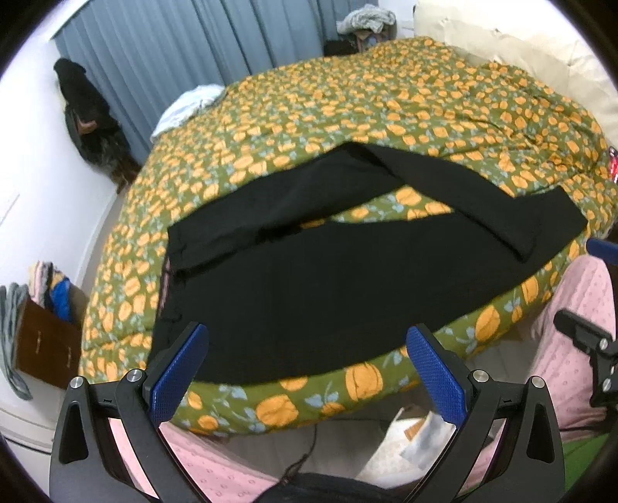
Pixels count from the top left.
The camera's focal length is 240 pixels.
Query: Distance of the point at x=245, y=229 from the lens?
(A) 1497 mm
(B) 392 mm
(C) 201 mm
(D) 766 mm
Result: B
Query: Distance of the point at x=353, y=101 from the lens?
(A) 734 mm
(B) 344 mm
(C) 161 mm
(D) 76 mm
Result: A
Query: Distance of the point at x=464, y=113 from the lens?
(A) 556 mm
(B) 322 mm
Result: A
